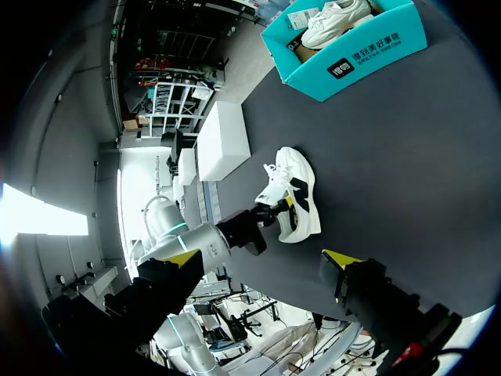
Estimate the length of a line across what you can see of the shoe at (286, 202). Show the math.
Real span ≈ 27.4 cm
Endpoints: (280, 149), (291, 242)
Apparent span = √((291 − 280)² + (242 − 149)²) = 94 px
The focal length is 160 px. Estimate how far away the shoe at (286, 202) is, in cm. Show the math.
Depth = focal length × real span ÷ apparent span = 160 × 27.4 ÷ 94 = 46.6 cm
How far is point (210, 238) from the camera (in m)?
0.29
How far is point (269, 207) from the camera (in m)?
0.41
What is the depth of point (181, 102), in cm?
328.8
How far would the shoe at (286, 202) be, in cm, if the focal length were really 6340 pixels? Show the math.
Depth = focal length × real span ÷ apparent span = 6340 × 27.4 ÷ 94 = 1848.0 cm
